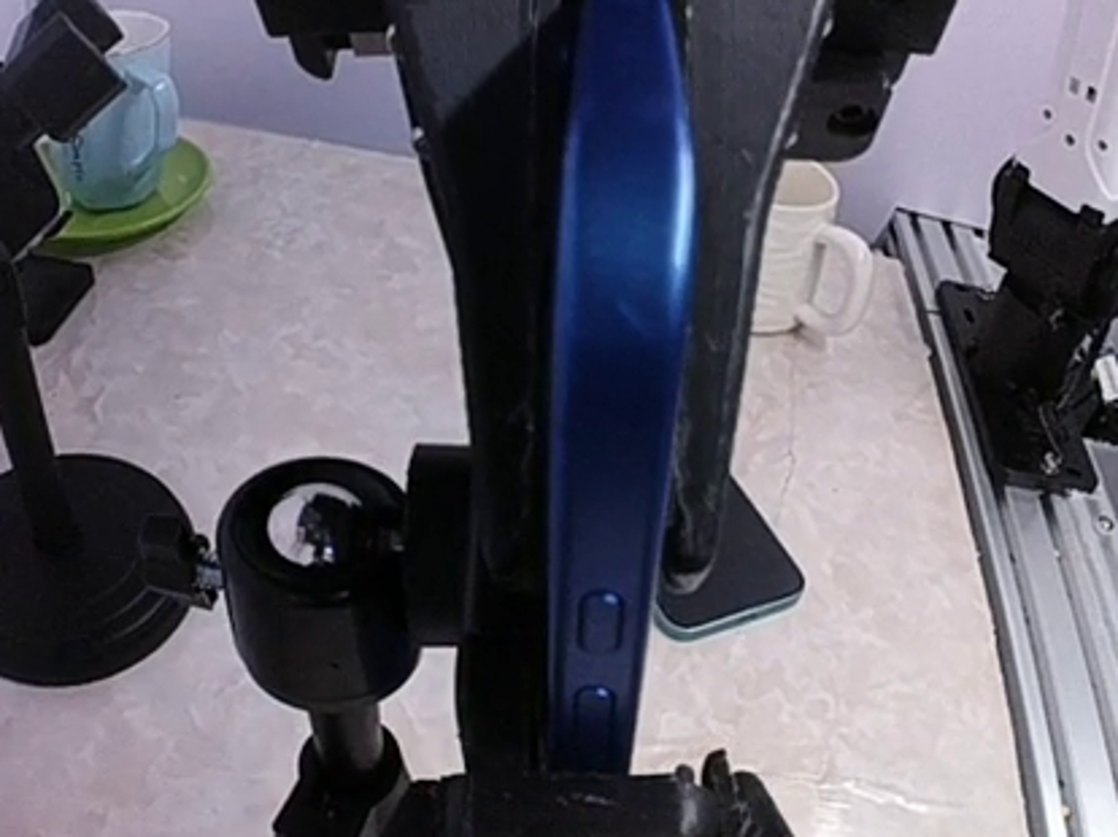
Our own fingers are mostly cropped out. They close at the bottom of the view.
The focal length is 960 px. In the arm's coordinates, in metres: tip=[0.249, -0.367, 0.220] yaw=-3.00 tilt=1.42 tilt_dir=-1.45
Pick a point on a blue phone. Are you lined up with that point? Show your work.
Blue phone: at (617, 371)
Spot straight below the gripper: (581, 816)
Error right in the image: about -0.007 m (measured parallel to the ground, though from here the point appears right of the landing spot)
Error up in the image: about -0.001 m
Image right, in the arm's axes = (cos(yaw), sin(yaw)) = (cos(-3.00), sin(-3.00)) = (-0.990, -0.141)
Image up, in the arm's axes = (-sin(yaw), cos(yaw)) = (0.141, -0.990)
Move = error right * image right + error up * image up = -0.007 * (-0.990, -0.141) + (-0.001) * (0.141, -0.990) = (0.007, 0.002) m
New position = tip + move = (0.249, -0.367) + (0.007, 0.002) = (0.256, -0.365) m
Distance to move = sqrt(0.007^2 + 0.002^2) = 0.007 m
Lined up (within 0.02 m)? 0.007 < 0.02, so yes
